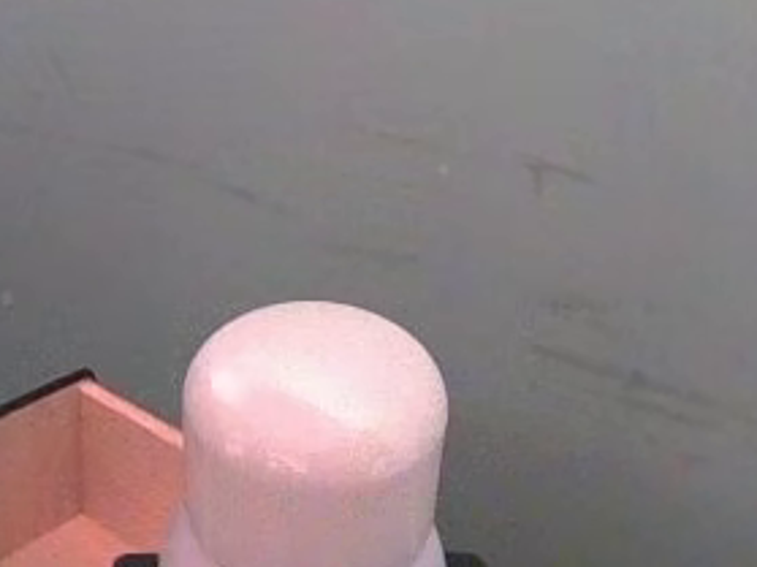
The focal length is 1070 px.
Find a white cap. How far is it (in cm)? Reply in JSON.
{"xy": [313, 400], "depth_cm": 12.6}
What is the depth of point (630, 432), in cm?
33.4
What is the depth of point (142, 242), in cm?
46.1
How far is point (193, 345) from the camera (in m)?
0.46
